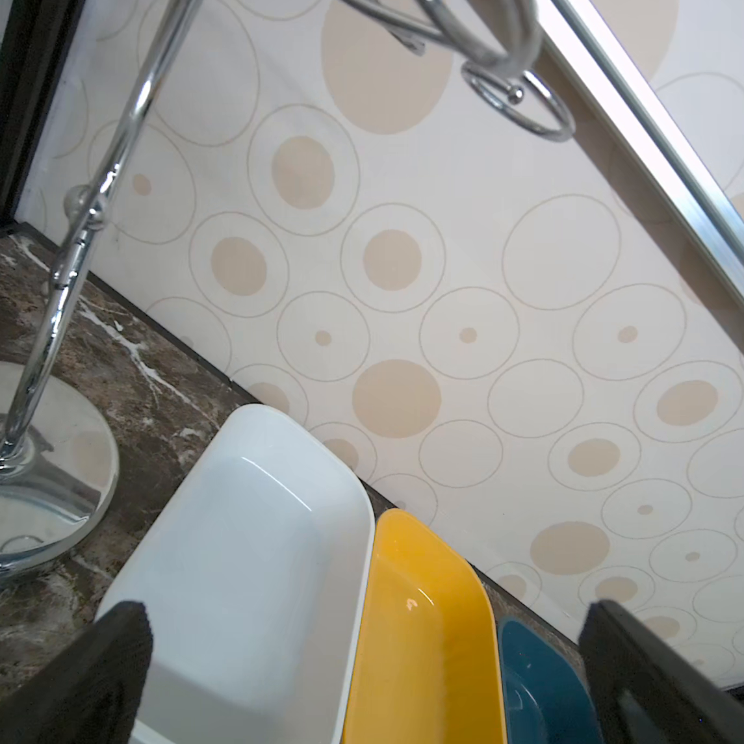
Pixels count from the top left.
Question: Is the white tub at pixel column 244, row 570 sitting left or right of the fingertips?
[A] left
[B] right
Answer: [A] left

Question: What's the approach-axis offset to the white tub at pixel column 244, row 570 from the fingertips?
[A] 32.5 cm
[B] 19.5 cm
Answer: [B] 19.5 cm

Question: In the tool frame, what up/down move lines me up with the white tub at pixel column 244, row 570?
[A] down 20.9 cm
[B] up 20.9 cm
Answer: [A] down 20.9 cm

